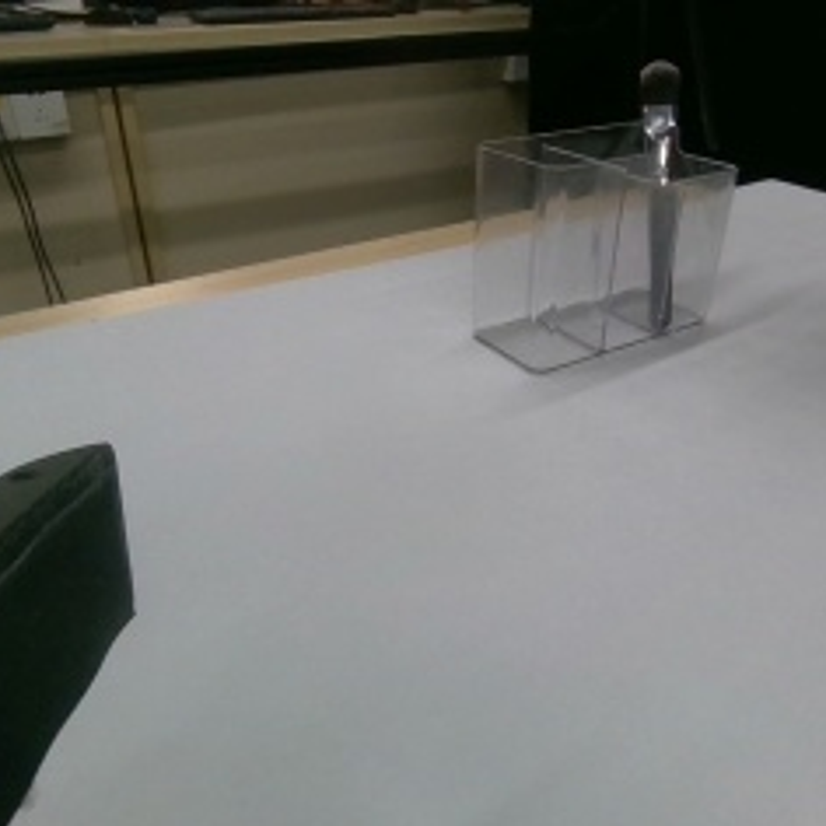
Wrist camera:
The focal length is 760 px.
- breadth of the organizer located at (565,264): 12.9 cm.
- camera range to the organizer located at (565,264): 34.8 cm.
